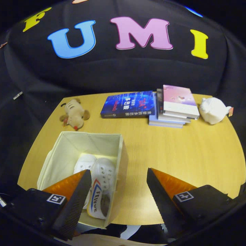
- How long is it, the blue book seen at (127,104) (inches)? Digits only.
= 10.3
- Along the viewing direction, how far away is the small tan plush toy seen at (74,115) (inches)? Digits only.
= 21.5
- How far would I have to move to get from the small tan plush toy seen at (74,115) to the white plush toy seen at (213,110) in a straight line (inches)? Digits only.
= 27.3
